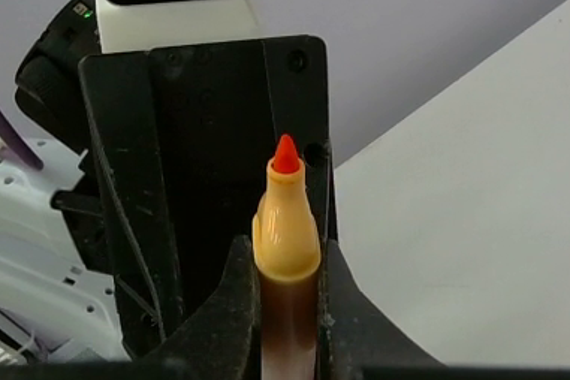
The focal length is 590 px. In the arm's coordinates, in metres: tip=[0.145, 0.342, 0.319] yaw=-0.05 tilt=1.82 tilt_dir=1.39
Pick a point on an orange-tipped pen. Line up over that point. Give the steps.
Orange-tipped pen: pixel (285, 232)
Going straight down, the gripper lands: below the picture
Offset right in the picture ≈ 0.012 m
Offset up in the picture ≈ -0.025 m, after correcting for the viewing angle (in raw pixels, the point is above the landing spot)
Picture right, in the arm's axes = (cos(yaw), sin(yaw)) = (cos(-0.05), sin(-0.05)) = (0.999, -0.050)
Picture up, in the arm's axes = (-sin(yaw), cos(yaw)) = (0.050, 0.999)
Move = offset right × picture right + offset up × picture up = 0.012 × (0.999, -0.050) + (-0.025) × (0.050, 0.999) = (0.011, -0.026) m
Target = tip + move = (0.145, 0.342) + (0.011, -0.026) = (0.156, 0.316) m
Length of the move = √(0.011² + (-0.026)²) = 0.028 m
Lined up before moving (within 0.02 m)? 0.028 ≥ 0.02, so no
